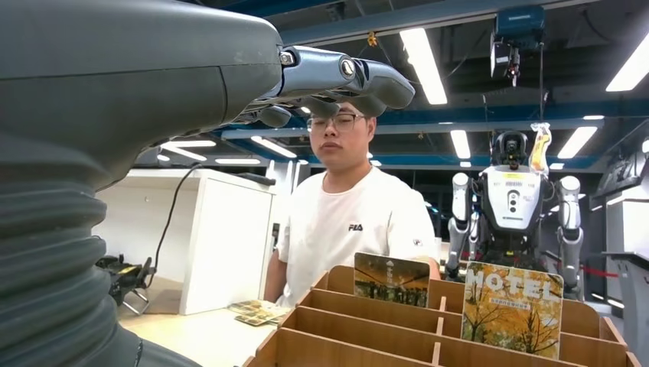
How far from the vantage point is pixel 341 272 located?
0.873 ft

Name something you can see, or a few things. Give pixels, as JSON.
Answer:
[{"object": "hotel key card", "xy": [512, 307]}, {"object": "box", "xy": [366, 336]}]
